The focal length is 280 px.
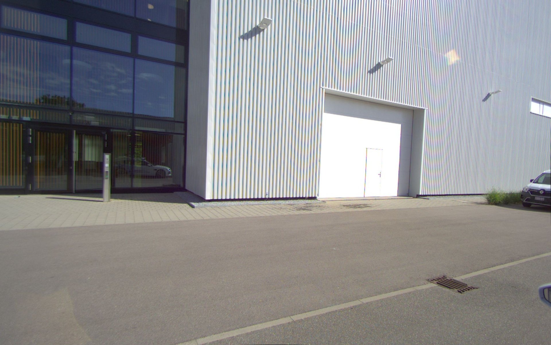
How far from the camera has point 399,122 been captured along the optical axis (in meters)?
14.6

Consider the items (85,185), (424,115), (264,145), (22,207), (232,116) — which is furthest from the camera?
(424,115)

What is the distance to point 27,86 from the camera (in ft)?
32.6

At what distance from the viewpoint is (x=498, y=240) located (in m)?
6.52

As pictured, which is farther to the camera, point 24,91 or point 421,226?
point 24,91

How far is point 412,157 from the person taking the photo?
14848 millimetres

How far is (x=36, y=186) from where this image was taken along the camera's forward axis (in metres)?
11.5

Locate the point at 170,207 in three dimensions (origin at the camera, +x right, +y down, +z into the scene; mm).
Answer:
(-3106, 917, 8158)

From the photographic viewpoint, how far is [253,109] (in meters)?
9.97

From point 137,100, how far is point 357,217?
971cm

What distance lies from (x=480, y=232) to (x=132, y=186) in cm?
1218

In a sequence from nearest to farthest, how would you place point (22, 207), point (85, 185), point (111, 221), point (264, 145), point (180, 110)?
point (111, 221)
point (22, 207)
point (264, 145)
point (85, 185)
point (180, 110)

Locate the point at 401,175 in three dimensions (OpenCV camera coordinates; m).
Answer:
(6.55, 0.06, 14.95)

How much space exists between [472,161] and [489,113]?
3190 mm

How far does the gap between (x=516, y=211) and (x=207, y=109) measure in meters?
12.0

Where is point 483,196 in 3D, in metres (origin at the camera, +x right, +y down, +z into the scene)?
(9.90, 1.00, 13.61)

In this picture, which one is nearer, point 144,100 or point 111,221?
point 111,221

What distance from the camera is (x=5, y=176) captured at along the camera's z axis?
992 centimetres

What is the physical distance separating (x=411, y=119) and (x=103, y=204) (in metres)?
14.3

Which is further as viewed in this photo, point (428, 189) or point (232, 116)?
point (428, 189)

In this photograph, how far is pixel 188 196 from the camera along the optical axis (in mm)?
10081

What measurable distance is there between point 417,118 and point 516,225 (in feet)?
25.1

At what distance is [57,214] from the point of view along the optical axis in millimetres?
6632
